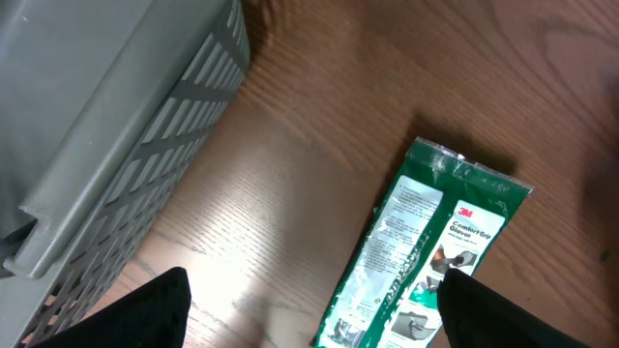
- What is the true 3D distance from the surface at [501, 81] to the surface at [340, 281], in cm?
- 30.5 cm
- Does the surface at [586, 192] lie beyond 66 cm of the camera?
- no
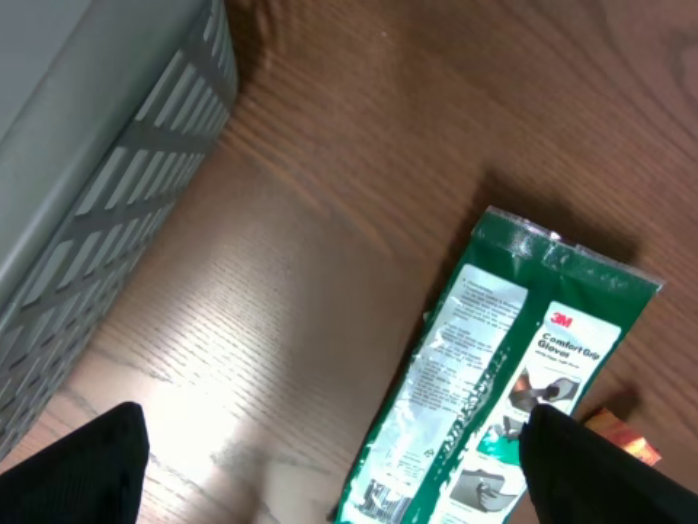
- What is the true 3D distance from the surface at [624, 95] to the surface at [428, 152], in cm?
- 15.6 cm
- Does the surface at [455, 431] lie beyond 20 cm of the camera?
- yes
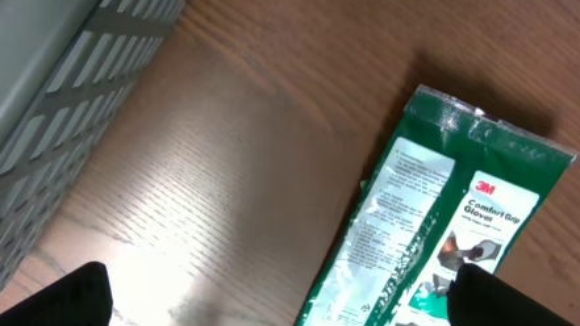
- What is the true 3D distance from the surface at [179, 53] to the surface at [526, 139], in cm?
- 29.2 cm
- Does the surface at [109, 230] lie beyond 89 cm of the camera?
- no
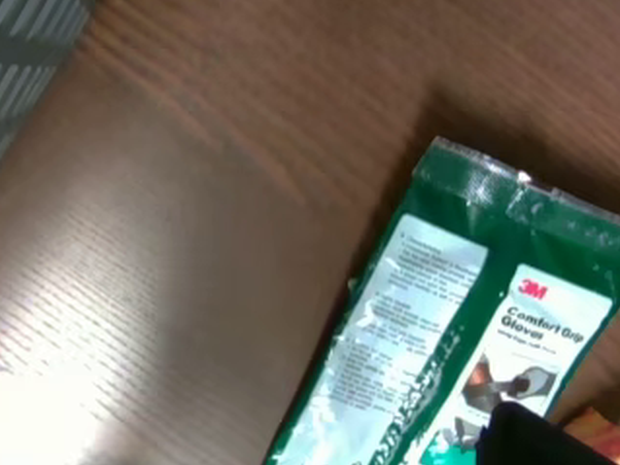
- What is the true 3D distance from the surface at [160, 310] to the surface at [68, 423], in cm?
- 9.3 cm
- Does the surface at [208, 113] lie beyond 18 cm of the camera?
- yes
